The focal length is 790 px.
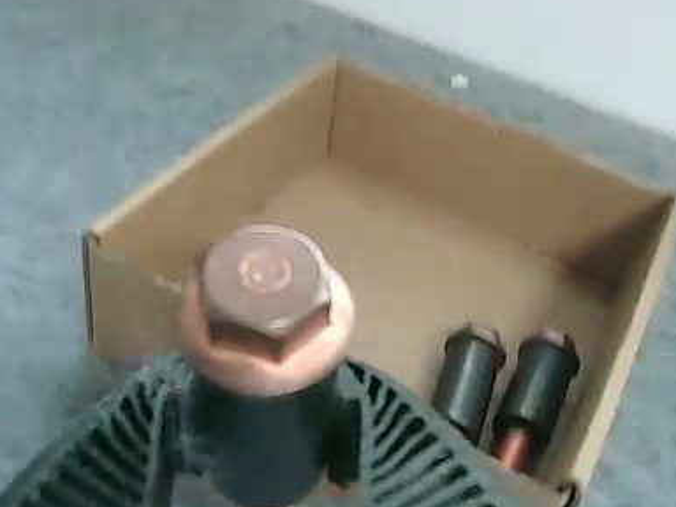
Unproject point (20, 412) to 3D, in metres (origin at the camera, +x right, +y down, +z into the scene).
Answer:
(-0.095, 0.048, 0.239)

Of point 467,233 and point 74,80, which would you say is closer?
point 467,233

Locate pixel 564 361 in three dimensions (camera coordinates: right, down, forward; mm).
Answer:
(75, 36, 267)

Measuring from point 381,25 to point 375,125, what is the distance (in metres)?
0.17

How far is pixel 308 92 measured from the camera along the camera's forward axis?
0.32m

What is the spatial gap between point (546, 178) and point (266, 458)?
23.9cm

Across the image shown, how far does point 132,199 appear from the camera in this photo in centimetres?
24.0

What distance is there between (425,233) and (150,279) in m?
0.14

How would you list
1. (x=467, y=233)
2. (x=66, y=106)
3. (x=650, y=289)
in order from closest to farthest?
(x=650, y=289) < (x=467, y=233) < (x=66, y=106)

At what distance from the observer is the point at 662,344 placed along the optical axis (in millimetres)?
310

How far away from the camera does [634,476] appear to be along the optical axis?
0.26 meters

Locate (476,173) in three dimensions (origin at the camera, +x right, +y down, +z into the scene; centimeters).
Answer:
(5.8, -3.4, 33.2)

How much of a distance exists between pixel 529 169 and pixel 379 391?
225 mm

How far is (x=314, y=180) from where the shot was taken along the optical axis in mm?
349

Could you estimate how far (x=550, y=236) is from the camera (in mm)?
331

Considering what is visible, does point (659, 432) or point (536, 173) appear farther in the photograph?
point (536, 173)

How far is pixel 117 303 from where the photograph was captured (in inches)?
9.31

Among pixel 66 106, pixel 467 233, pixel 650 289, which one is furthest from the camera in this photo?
pixel 66 106

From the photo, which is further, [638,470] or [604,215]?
[604,215]

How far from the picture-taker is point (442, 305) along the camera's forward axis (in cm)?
30.3

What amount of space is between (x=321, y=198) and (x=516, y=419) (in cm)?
13.3

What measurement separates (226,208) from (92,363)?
0.249 feet

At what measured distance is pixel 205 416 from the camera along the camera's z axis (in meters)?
0.10
